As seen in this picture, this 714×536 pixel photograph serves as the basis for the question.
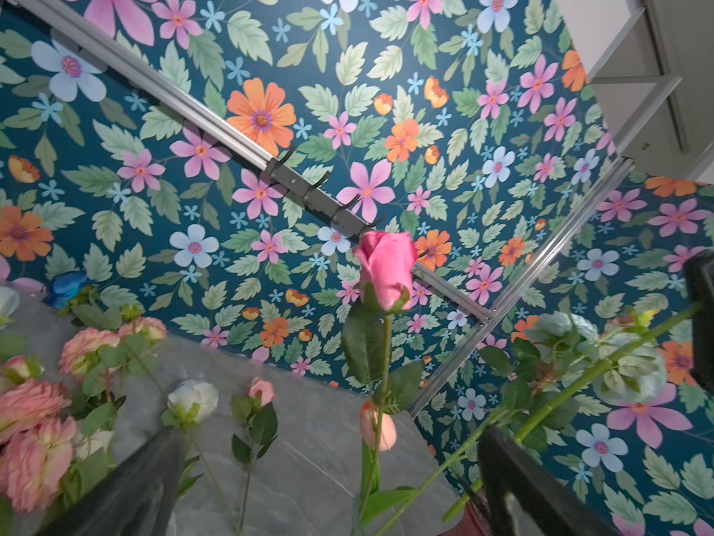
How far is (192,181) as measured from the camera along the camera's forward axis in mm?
521

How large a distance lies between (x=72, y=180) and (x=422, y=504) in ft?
3.053

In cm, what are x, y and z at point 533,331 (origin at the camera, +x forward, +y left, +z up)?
(40.5, -22.7, -7.7)

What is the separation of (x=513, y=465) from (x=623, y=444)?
0.899 metres

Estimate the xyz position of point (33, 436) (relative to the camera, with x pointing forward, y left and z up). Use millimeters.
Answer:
(268, 317, -155)

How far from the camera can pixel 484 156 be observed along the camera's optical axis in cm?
73.4

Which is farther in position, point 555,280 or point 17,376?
point 555,280

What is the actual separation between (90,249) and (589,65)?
4.112 feet

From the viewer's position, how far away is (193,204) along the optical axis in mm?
538

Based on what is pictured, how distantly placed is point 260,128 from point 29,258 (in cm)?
44.6

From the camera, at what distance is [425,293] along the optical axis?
86.0 cm

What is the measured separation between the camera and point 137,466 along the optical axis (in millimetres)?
71

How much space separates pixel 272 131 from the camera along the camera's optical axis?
53.8cm

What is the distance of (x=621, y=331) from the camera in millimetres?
394

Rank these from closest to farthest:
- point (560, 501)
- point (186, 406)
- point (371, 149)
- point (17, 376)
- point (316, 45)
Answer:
point (560, 501) < point (17, 376) < point (186, 406) < point (316, 45) < point (371, 149)

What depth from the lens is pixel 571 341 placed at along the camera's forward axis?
38.1 cm

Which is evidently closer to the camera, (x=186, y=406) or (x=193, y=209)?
(x=186, y=406)

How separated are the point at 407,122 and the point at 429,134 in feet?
0.203

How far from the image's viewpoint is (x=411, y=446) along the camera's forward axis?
0.872m

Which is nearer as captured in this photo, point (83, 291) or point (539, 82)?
point (83, 291)

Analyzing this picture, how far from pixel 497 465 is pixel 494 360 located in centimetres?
33.9

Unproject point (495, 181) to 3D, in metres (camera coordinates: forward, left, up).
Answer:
(0.781, -0.345, 0.203)

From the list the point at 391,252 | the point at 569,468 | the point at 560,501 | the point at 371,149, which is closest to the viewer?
the point at 560,501
